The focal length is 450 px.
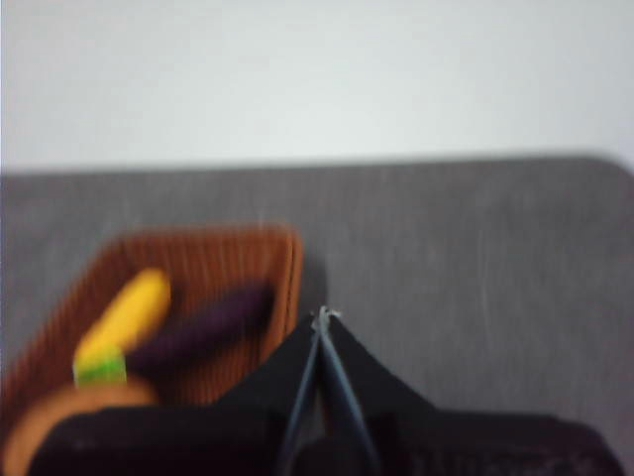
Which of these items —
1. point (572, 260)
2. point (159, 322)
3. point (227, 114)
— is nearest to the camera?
point (159, 322)

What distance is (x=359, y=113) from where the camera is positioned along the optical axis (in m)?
0.692

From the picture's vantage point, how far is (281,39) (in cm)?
63.5

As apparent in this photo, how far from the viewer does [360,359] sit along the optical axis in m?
0.099

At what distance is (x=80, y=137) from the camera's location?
2.372 feet

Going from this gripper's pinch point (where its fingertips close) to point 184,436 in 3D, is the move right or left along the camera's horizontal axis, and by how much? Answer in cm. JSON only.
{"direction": "left", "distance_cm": 1.7}

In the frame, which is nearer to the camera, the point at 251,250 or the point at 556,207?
the point at 251,250

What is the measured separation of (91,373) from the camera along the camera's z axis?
11.93 inches

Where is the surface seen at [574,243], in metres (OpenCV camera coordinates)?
(0.284, 0.008, 0.513)

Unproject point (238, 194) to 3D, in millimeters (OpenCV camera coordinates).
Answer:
(-126, -61, 648)

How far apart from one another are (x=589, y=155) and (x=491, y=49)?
9.61 inches

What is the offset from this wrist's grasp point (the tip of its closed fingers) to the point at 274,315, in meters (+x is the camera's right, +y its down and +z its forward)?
(-0.044, 0.043, 0.255)

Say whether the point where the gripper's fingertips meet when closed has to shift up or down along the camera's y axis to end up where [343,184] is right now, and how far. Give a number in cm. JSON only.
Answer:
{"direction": "up", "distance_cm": 10.3}

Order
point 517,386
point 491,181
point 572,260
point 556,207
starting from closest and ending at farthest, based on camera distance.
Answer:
point 517,386, point 572,260, point 556,207, point 491,181

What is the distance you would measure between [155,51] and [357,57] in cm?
29.2

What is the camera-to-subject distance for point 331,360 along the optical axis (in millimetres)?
105

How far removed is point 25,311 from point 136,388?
236 millimetres

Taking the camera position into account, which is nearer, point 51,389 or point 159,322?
point 51,389

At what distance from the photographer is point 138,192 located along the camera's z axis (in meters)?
0.663

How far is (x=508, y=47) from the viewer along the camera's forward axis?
63.3cm

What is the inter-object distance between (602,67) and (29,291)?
792mm

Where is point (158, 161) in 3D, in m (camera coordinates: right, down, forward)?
(-0.275, -0.125, 0.743)

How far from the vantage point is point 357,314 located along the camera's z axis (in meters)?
0.428

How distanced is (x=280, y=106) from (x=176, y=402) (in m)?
0.477

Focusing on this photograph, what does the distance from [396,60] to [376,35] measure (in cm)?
4.6

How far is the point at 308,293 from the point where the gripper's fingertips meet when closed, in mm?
325

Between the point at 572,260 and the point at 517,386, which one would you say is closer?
the point at 517,386
